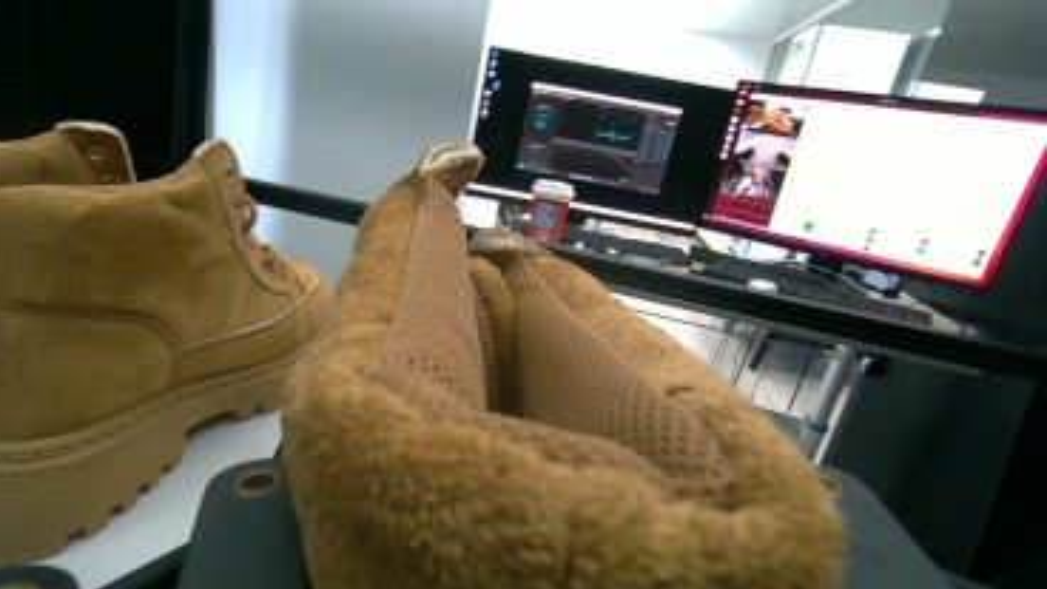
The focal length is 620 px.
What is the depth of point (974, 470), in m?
1.25
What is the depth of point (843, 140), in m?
1.35
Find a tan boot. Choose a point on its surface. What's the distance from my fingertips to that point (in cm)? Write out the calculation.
Where the fingertips would meet: at (491, 388), depth: about 11.2 cm
Tan boot: at (118, 322), depth: about 22.5 cm
Ahead = object depth - fingertip depth = 22.5 - 11.2 = 11.3 cm
Right of the fingertips: about -12.7 cm
Down from the fingertips: about -1.5 cm
Total distance = sqrt(ahead^2 + right^2 + down^2) = sqrt(11.3^2 + (-12.7)^2 + (-1.5)^2) = 17.1 cm
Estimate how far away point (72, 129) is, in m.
0.26
